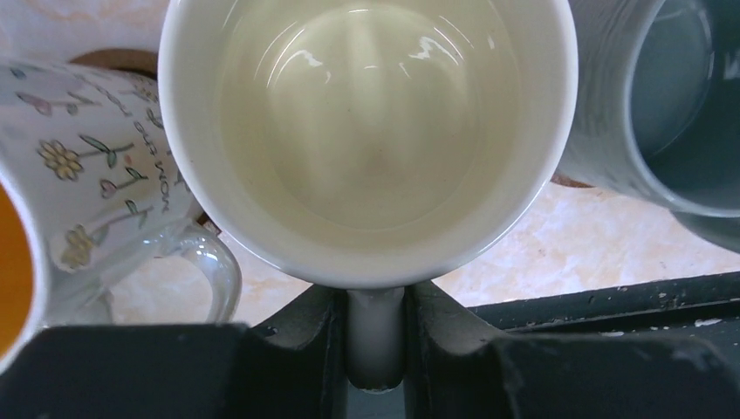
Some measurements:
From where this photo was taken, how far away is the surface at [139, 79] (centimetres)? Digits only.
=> 16.5
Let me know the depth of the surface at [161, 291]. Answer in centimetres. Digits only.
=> 22.8
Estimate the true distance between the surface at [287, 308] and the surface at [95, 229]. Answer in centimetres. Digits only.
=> 5.9
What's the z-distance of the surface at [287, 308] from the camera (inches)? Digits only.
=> 3.6
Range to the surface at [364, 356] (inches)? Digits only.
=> 4.1
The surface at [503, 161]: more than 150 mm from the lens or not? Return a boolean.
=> False
